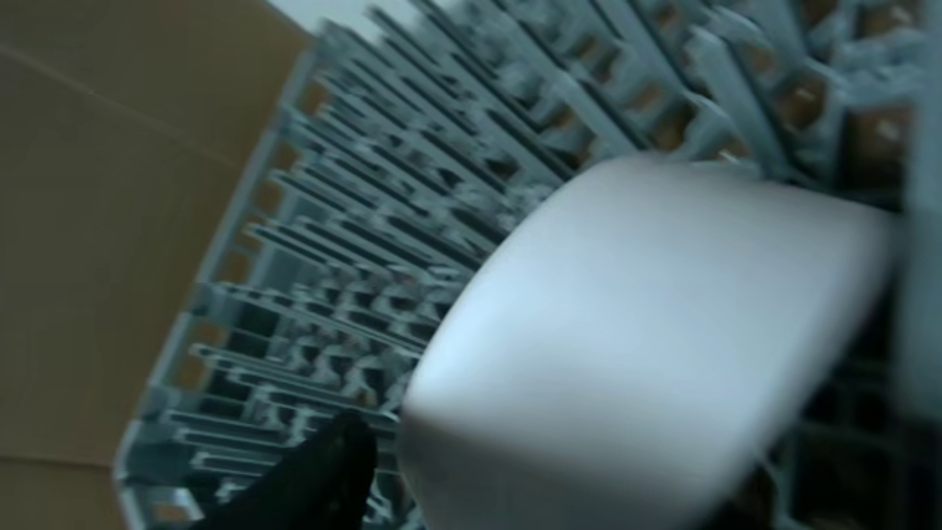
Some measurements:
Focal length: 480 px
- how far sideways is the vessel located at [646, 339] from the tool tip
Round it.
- 3 cm to the right
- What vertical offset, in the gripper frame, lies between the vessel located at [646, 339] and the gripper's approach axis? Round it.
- 3 cm up
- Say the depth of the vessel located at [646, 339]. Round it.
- About 7 cm
